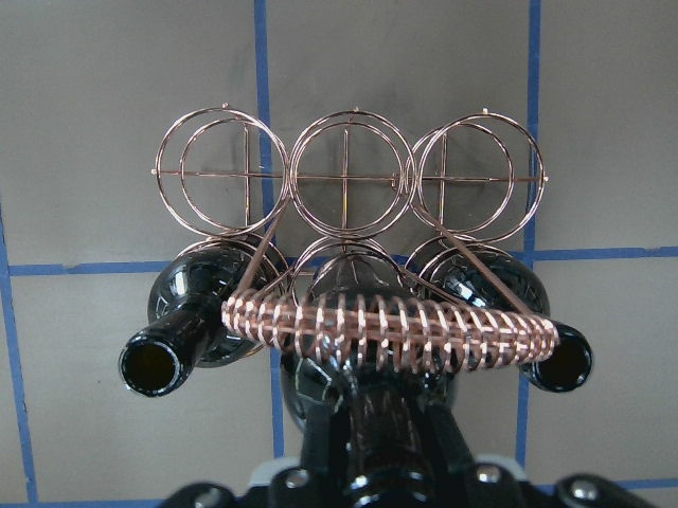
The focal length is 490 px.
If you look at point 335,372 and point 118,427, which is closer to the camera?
point 335,372

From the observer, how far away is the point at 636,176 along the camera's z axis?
1.457ft

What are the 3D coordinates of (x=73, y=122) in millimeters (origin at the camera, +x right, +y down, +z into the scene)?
(-237, -112, 426)

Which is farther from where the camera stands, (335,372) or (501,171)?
(501,171)

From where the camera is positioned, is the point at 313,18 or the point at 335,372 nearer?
the point at 335,372

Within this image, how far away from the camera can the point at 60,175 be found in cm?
43.3

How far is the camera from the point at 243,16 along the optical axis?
41.6 centimetres

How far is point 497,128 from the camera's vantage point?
435 mm

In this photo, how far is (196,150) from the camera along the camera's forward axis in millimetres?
433

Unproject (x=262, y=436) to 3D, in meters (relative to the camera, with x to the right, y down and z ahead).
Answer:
(-0.081, 0.181, 0.475)

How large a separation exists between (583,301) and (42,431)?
0.53 m

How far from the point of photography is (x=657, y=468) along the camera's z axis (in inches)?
19.34

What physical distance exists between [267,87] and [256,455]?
34.7cm

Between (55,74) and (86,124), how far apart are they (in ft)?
0.16

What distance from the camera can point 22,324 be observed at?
0.45 m

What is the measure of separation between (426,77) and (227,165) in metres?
0.19

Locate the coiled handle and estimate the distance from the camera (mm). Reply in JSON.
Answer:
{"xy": [392, 328], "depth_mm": 130}

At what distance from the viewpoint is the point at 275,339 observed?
0.13 metres
